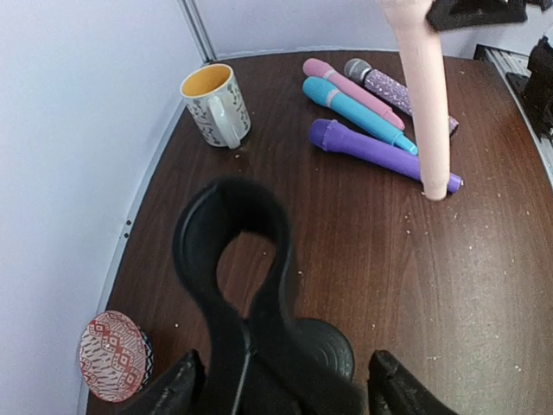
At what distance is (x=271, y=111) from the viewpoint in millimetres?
515

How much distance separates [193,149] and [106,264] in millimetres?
257

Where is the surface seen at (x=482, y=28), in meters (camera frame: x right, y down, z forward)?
(0.484, -0.457, 0.494)

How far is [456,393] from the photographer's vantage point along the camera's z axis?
251 millimetres

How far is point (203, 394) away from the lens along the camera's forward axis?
0.253 feet

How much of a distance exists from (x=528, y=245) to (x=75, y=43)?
726mm

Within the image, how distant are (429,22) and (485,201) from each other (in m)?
0.296

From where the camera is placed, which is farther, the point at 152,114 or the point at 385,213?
the point at 152,114

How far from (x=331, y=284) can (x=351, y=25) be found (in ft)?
1.958

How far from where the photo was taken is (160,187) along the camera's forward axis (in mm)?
476

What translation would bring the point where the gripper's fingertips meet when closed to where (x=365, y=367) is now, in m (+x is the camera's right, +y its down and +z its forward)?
(0.090, 0.117, 0.198)

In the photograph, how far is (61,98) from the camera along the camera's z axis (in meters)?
0.309

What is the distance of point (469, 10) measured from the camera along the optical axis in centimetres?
15.0

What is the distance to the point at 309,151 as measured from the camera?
1.478ft

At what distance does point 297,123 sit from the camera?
487 mm

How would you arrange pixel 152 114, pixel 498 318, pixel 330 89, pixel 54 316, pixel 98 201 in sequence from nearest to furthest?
pixel 498 318
pixel 54 316
pixel 98 201
pixel 330 89
pixel 152 114

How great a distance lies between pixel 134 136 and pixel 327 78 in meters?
0.372

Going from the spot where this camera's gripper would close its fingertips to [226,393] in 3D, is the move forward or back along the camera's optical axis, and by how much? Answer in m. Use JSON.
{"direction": "back", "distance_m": 0.017}

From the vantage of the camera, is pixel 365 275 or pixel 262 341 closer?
pixel 262 341

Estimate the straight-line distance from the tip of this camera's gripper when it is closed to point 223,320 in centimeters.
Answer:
2.8

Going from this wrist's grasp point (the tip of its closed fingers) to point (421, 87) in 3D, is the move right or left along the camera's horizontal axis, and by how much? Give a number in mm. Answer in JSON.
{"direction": "right", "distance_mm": 108}

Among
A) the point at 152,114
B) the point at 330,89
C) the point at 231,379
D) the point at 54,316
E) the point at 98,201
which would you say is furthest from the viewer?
the point at 152,114

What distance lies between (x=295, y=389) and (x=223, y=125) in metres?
0.382

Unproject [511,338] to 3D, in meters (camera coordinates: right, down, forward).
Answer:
(0.280, 0.150, 0.262)

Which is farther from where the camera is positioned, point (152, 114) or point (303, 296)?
point (152, 114)

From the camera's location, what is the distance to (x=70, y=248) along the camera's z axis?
350 millimetres

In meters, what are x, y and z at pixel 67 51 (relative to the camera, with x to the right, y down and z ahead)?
(-0.319, -0.244, 0.299)
